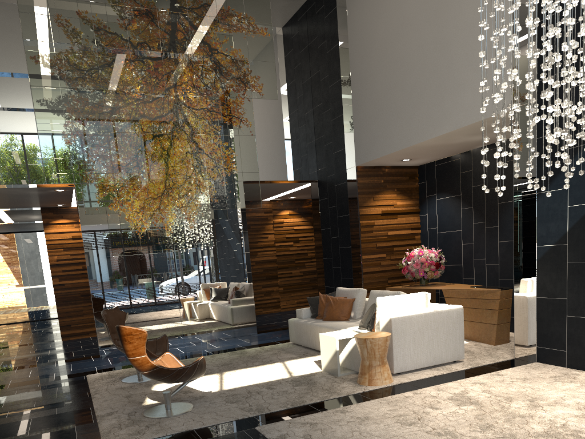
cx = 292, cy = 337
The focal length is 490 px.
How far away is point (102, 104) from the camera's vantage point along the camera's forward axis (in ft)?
22.8

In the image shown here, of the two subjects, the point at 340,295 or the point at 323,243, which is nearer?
the point at 340,295

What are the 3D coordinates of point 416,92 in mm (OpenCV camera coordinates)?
(1686, -3339, 6717)

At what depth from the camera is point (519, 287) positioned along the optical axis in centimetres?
564

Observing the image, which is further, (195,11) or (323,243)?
(323,243)

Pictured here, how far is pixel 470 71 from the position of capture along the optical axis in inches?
230

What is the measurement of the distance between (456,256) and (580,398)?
4.42 m

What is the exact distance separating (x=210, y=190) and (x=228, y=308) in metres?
2.21

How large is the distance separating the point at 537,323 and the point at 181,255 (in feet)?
18.8

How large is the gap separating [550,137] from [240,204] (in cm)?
541

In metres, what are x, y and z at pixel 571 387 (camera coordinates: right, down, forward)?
(2.58, 0.46, 4.56)

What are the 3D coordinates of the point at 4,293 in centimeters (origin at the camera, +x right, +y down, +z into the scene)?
(-900, -139, 1542)

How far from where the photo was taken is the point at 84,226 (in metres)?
7.87

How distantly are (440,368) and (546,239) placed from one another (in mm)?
1769

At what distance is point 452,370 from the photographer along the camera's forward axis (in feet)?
18.1

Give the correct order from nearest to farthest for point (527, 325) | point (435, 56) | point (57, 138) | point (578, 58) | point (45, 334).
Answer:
point (578, 58)
point (527, 325)
point (435, 56)
point (57, 138)
point (45, 334)

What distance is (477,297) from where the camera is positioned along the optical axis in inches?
270

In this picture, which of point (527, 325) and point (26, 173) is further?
point (26, 173)

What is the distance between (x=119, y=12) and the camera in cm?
691

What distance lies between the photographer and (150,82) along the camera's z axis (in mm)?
7187

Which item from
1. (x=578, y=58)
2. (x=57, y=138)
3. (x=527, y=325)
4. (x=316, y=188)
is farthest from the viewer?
(x=316, y=188)

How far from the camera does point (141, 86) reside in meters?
7.14

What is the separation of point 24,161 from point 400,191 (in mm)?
6078
